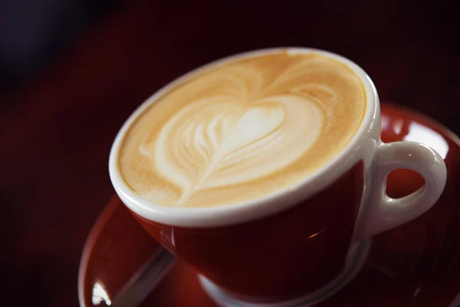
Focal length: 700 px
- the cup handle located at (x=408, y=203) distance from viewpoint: 24.6 centimeters
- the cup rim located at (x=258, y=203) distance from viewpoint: 21.8 centimeters
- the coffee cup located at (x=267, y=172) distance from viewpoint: 23.3 centimeters
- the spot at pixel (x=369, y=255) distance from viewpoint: 26.8 centimeters
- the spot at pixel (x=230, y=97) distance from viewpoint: 28.8 centimeters
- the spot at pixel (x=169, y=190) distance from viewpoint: 24.3 centimeters
